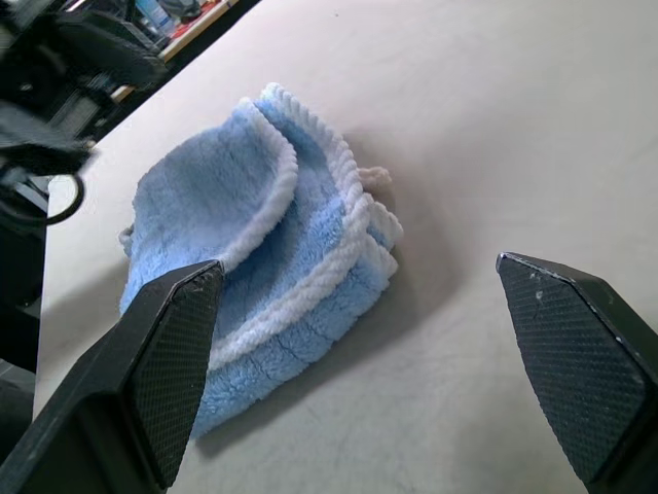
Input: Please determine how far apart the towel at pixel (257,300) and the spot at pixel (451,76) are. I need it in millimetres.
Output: 172
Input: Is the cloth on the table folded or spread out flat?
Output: It is folded.
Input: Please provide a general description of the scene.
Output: A fluffy light blue cloth with white edging rests on a pale tabletop. Two black gripper fingers with textured inner surfaces extend into view from the lower left and the right. Dark, blurred equipment and other items are visible beyond the table at the upper left.
